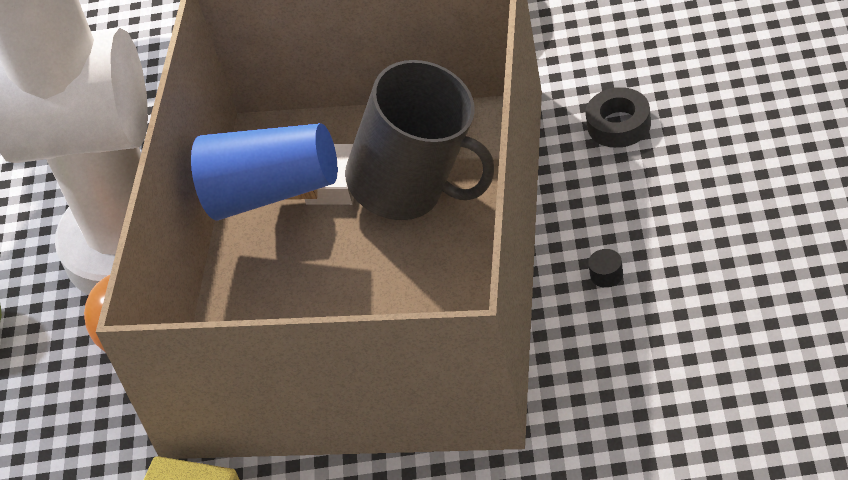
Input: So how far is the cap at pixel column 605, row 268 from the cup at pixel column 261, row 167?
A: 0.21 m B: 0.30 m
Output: B
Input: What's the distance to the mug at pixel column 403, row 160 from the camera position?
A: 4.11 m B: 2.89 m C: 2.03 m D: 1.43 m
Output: D
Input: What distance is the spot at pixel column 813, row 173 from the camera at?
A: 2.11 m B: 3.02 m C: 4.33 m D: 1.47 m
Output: D
